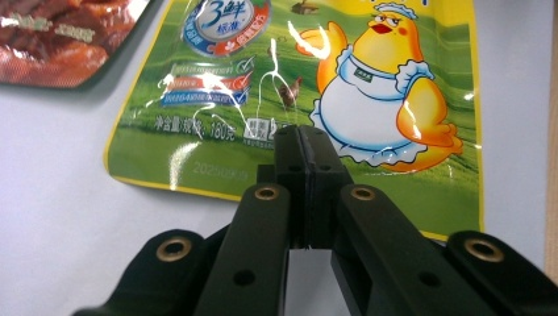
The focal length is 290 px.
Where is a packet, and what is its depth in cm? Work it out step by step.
Position in the image: (353, 67)
Edges: (117, 119), (478, 119)
Size in the image = 478 − 117 = 361 px
Real size ≈ 15.2 cm
Depth = focal length × real size / size in the image = 290 × 15.2 / 361 = 12.2 cm
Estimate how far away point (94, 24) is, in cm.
15.0
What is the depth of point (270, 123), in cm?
10.8
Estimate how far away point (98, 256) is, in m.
0.103
